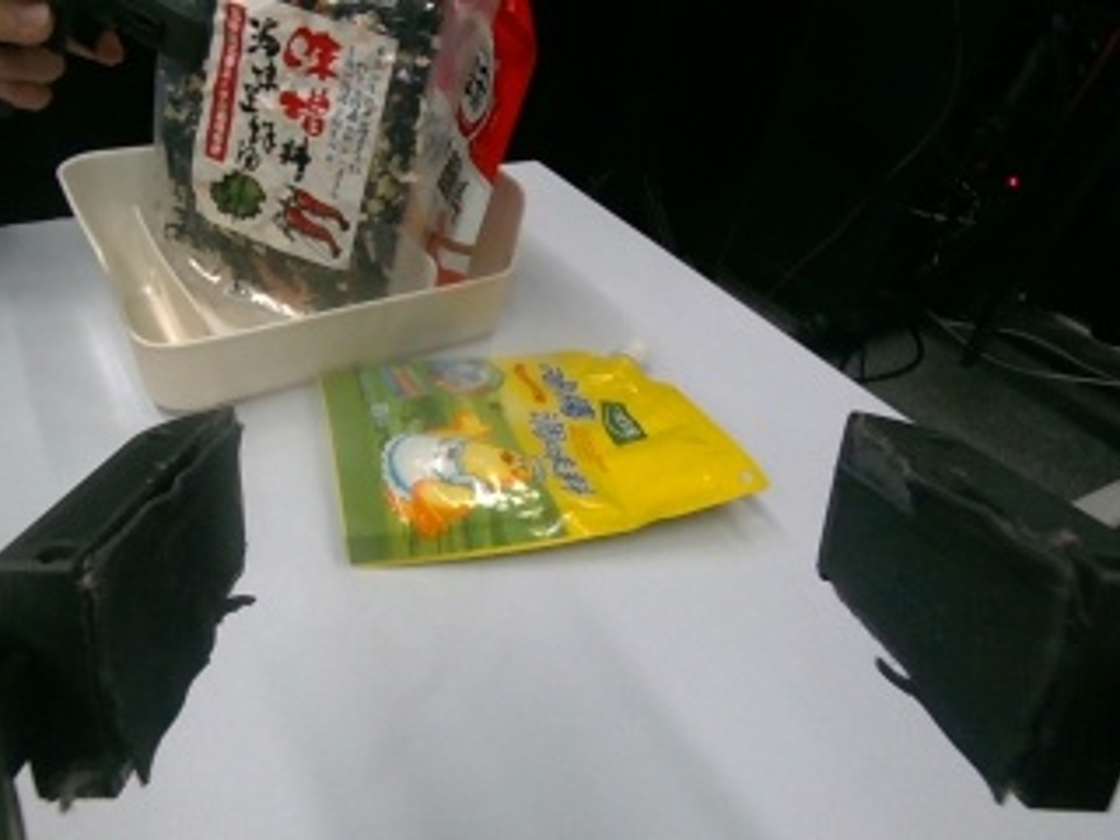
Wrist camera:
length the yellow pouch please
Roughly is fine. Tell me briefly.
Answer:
Best guess, 198 millimetres.
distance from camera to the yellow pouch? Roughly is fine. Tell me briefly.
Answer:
381 millimetres from the camera.
